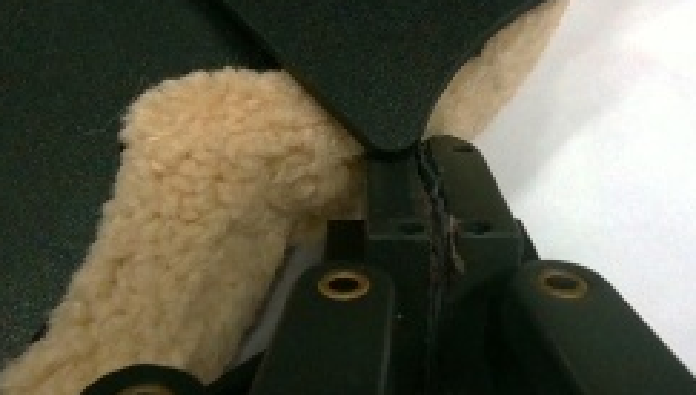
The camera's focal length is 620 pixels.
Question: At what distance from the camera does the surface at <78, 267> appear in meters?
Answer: Roughly 0.090 meters

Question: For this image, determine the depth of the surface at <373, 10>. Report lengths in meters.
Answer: Roughly 0.103 meters

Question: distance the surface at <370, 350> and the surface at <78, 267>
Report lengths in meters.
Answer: Roughly 0.050 meters

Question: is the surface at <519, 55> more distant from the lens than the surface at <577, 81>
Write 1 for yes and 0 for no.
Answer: 0

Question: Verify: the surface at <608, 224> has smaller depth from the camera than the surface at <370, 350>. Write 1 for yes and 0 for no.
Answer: 0

